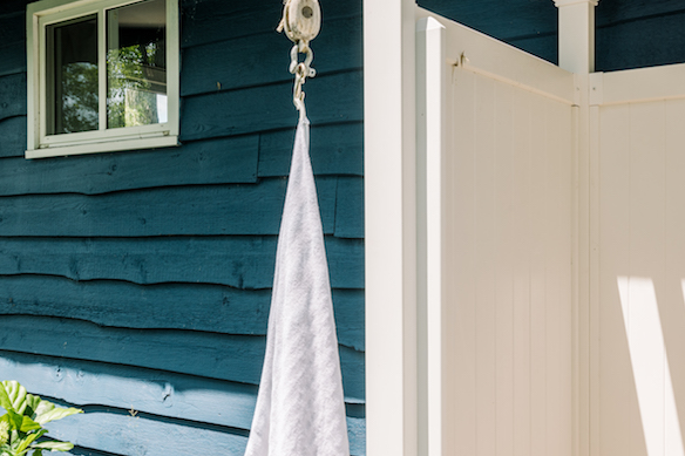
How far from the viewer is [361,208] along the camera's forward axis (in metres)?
2.52

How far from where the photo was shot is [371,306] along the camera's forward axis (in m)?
1.23

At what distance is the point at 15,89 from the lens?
369cm

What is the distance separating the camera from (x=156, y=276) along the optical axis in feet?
10.2

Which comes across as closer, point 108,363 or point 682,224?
point 682,224

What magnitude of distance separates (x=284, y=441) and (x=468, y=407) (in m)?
0.36

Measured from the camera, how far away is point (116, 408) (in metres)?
3.27

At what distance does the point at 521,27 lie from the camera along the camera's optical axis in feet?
7.23

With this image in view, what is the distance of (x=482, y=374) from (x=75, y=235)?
257 cm

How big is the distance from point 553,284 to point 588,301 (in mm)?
163

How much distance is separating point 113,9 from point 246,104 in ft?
3.20

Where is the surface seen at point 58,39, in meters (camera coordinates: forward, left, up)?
(3.63, 1.37, 0.91)

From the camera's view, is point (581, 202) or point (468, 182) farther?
point (581, 202)

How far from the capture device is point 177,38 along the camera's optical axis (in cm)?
305

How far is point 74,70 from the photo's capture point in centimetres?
357

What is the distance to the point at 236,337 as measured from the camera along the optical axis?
2893 mm

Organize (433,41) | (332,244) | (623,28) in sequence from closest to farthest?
(433,41), (623,28), (332,244)

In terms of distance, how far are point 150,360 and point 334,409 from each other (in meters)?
1.92

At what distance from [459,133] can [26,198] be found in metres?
2.96

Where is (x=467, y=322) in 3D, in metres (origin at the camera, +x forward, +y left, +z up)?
(1.29, -0.23, -0.17)

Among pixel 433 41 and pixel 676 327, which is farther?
pixel 676 327

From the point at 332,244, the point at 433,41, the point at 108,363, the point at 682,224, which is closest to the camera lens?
the point at 433,41

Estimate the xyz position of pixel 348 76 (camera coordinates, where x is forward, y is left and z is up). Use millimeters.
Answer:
(2564, -26, 529)
